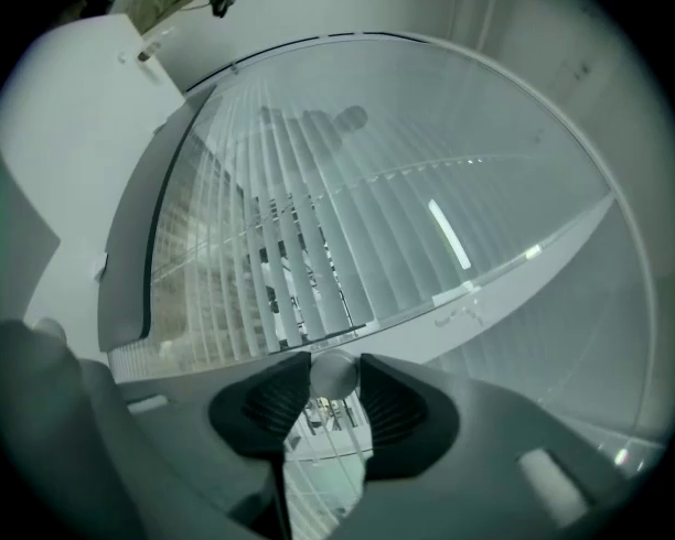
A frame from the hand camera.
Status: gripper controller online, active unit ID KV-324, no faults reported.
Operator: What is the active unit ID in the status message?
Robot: KV-324
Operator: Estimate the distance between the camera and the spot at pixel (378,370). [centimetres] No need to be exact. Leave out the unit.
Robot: 8
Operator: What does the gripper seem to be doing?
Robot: Gripping a small pale object
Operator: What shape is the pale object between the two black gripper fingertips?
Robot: It looks round.
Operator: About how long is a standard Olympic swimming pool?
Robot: 50 metres
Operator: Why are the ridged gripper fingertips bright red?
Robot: They aren't red; the ridged fingertips are black.
